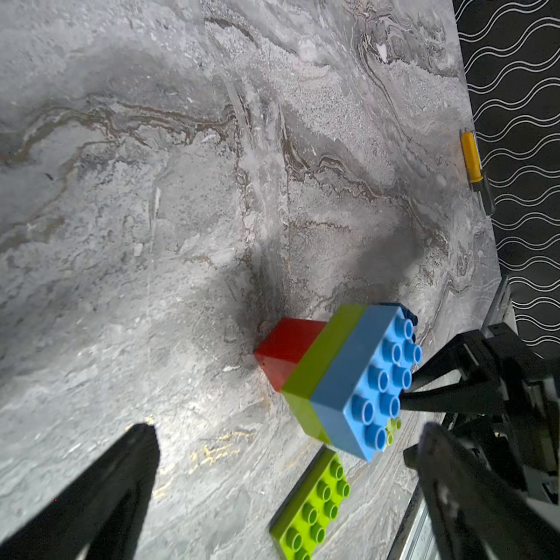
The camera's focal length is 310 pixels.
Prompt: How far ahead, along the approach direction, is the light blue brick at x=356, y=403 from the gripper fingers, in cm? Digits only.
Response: 3.1

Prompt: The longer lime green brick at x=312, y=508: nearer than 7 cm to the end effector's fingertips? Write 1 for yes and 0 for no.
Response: 0

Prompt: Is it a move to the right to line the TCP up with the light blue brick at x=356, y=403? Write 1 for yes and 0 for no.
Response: 1

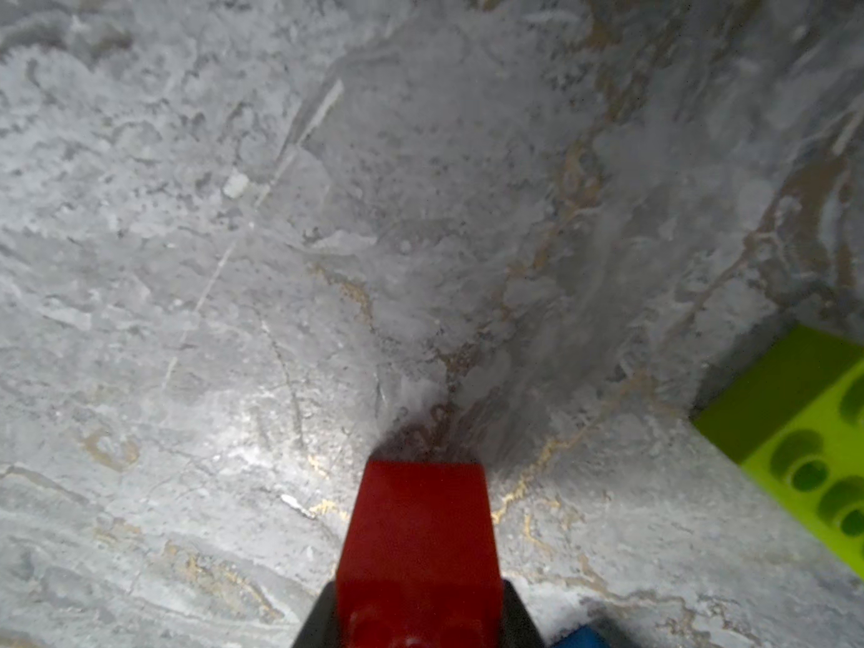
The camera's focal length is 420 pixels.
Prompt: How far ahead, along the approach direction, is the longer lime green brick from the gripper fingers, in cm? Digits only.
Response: 0.9

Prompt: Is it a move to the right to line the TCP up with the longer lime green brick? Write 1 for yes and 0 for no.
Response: 1

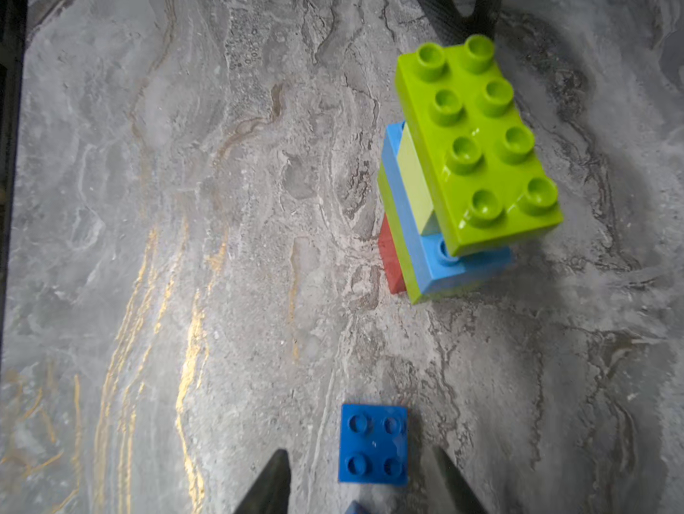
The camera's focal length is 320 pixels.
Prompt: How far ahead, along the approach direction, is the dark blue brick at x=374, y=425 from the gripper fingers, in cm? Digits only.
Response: 4.8

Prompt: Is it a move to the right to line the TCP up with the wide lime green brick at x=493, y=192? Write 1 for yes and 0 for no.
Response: 1

